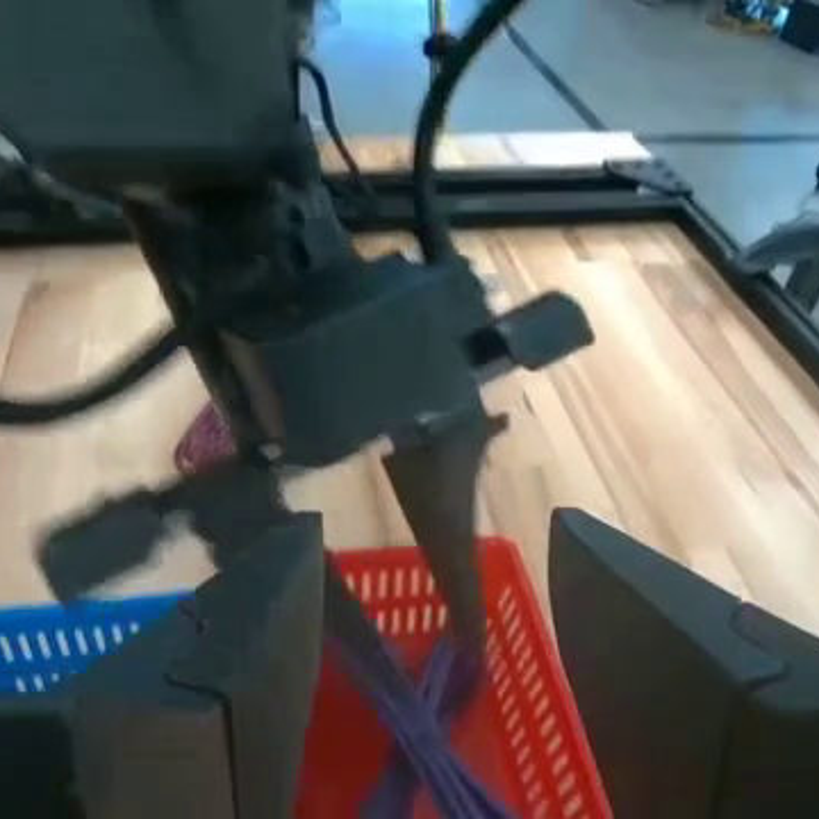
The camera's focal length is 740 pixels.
### Tell me the along-axis distance from the gripper's tips to the blue basket at (1, 649).
Approximately 0.137 metres

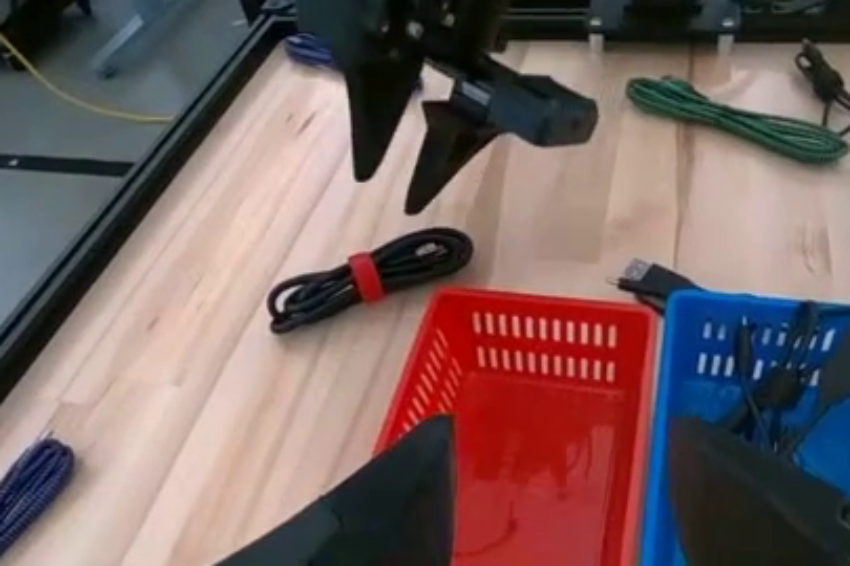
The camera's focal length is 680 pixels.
### Tell me the along-axis distance from the gripper's tips to the red basket at (529, 365).
Approximately 0.245 metres

